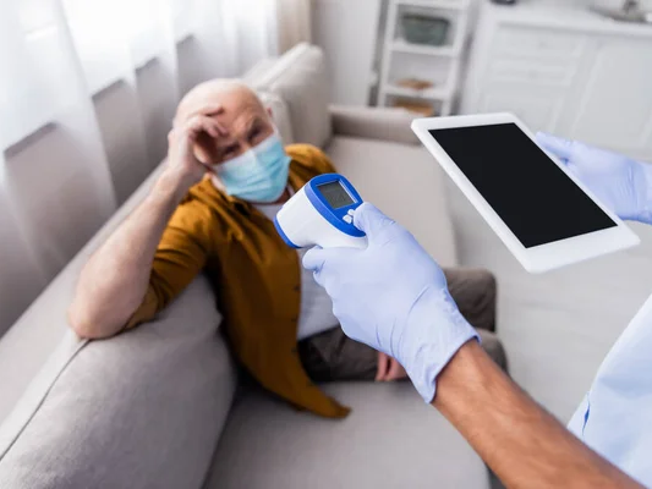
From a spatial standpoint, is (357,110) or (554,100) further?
(554,100)

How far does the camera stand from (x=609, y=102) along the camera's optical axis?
2805 millimetres

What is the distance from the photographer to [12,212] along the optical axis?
0.90 m

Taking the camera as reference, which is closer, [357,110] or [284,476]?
[284,476]

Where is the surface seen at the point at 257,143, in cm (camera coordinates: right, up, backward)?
(-15, 23, -105)

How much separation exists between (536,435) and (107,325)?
66 cm

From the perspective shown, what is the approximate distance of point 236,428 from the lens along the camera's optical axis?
1.04 m

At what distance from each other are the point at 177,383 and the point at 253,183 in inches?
17.5

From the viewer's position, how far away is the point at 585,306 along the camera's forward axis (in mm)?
1880

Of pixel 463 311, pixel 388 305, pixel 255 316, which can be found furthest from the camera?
pixel 463 311

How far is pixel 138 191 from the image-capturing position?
1.16 m

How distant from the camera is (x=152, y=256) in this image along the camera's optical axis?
830 mm

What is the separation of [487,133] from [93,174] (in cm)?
89

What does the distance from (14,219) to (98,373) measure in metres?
0.41

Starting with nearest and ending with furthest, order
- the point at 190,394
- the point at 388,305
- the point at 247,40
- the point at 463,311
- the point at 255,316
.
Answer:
the point at 388,305 < the point at 190,394 < the point at 255,316 < the point at 463,311 < the point at 247,40

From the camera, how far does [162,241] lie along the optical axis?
0.94m

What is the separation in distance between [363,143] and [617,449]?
1.68 metres

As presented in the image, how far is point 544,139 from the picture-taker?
36.4 inches

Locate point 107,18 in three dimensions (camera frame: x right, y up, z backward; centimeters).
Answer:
(-54, 55, -115)

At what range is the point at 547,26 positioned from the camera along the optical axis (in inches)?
102

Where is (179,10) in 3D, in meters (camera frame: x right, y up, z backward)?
(-0.48, 0.77, -1.53)

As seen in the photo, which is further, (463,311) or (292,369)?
(463,311)

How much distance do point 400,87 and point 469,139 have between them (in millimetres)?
2568
